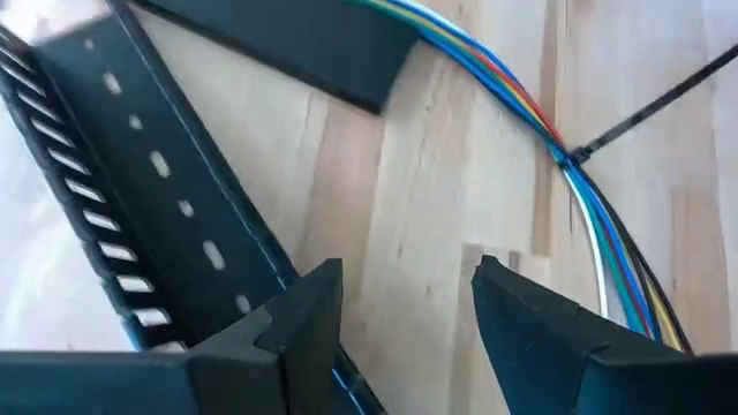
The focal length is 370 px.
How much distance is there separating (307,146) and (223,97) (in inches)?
1.93

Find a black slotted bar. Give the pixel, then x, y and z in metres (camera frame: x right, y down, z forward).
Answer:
(117, 173), at (-0.116, -0.017, 0.168)

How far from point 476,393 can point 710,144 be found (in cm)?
18.5

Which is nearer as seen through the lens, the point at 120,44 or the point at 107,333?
the point at 107,333

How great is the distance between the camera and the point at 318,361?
77mm

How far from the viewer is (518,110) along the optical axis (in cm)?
19.3

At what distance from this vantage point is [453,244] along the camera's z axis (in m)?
0.175

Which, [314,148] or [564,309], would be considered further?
[314,148]

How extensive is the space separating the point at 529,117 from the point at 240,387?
192 millimetres

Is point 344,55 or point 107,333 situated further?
point 344,55

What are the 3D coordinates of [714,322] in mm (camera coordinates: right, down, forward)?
(165, 53, 178)

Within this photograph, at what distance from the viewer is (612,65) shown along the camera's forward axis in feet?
0.682

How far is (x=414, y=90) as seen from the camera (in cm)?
19.3

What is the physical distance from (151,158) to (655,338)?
249mm

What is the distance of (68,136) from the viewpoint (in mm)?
163

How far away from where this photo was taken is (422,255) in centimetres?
17.3

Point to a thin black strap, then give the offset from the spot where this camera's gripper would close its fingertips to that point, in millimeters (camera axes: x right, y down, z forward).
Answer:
(659,104), offset (149, -78, 95)

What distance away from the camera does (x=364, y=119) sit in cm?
18.7

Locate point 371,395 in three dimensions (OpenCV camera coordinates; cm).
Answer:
(0.0, 7.7, 15.6)
